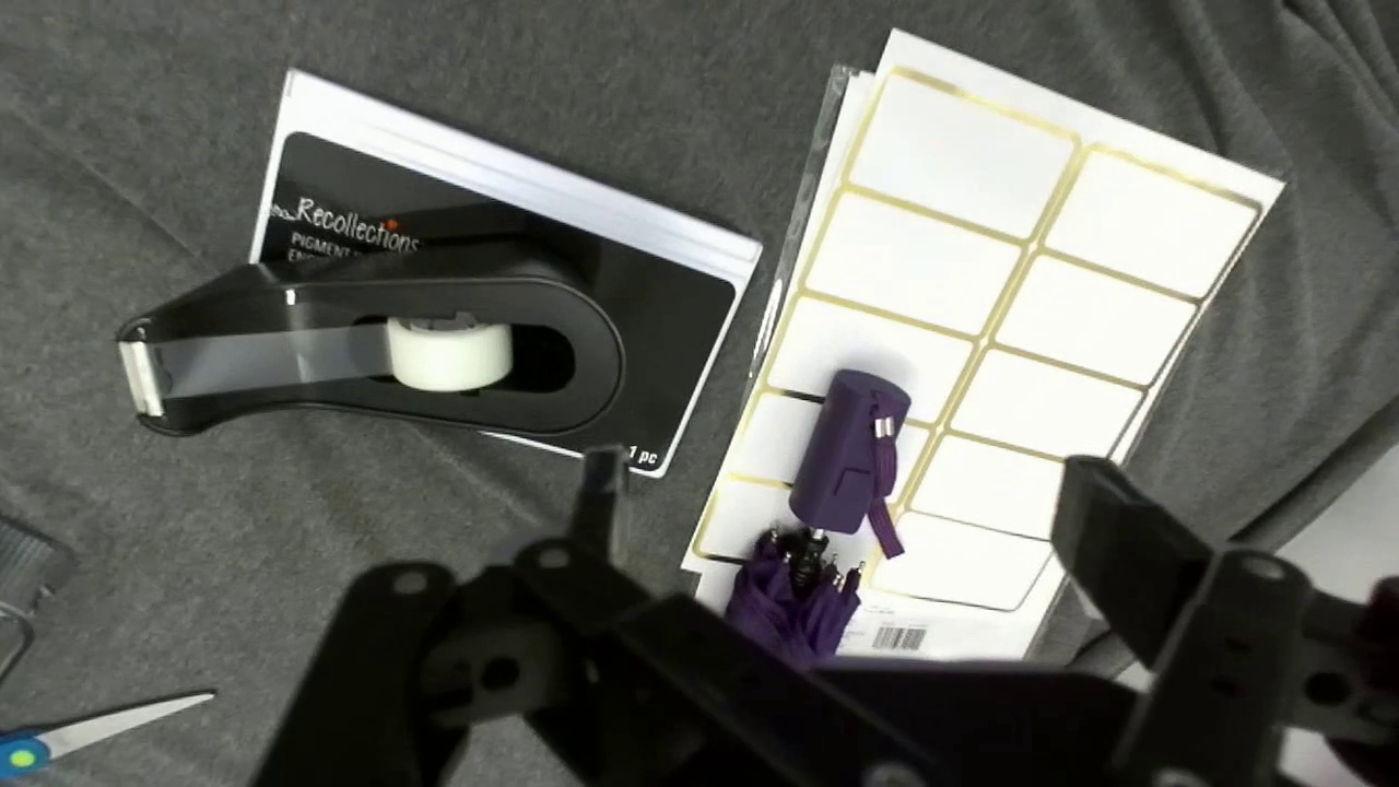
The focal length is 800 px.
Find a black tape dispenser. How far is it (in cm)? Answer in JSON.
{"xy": [545, 403], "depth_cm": 30.4}
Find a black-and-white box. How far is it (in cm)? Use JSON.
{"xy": [678, 349], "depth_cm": 37.3}
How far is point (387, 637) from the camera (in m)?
0.096
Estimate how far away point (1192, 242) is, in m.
0.391
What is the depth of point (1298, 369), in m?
0.436
